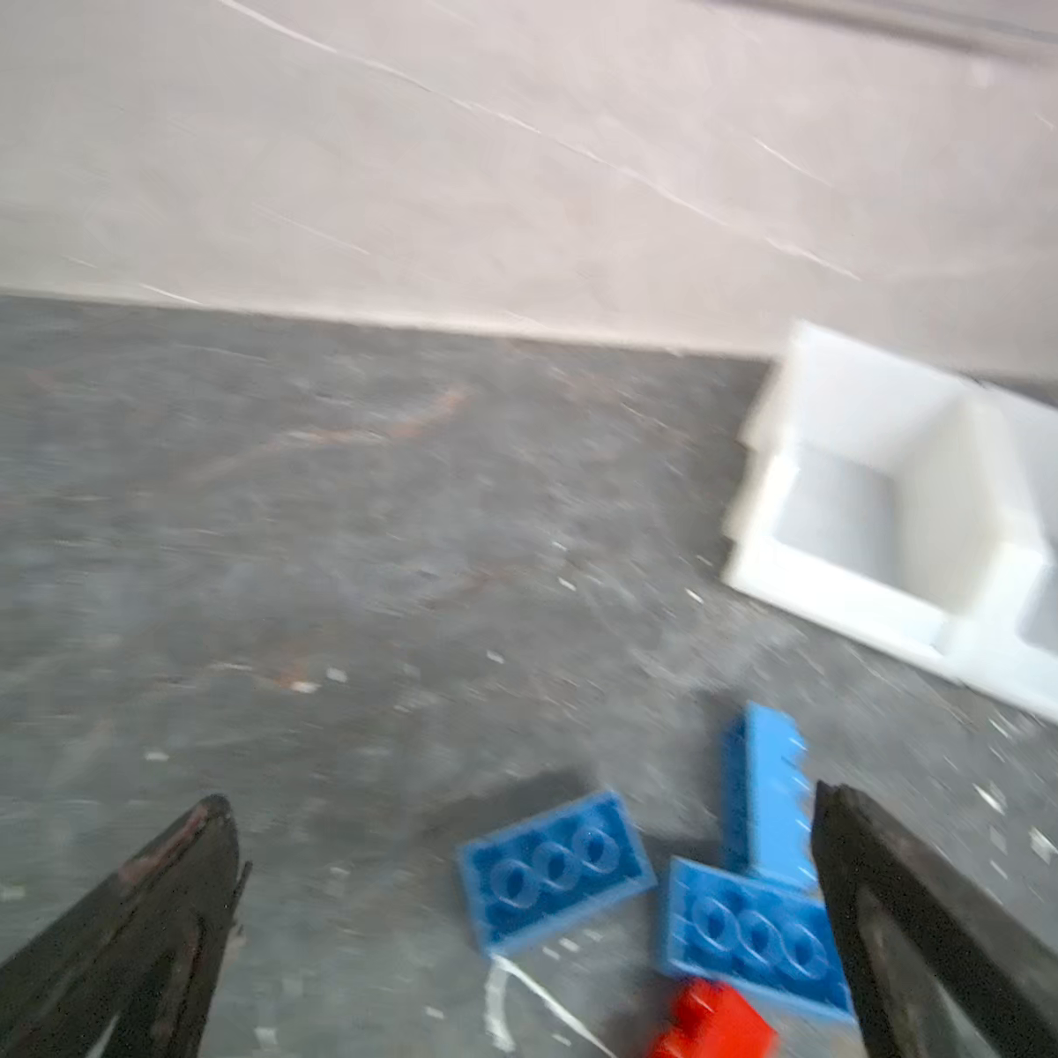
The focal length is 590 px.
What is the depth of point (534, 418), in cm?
40.6
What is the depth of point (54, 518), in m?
0.298
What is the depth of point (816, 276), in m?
0.496
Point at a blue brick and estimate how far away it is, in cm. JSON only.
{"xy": [552, 867], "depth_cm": 21.8}
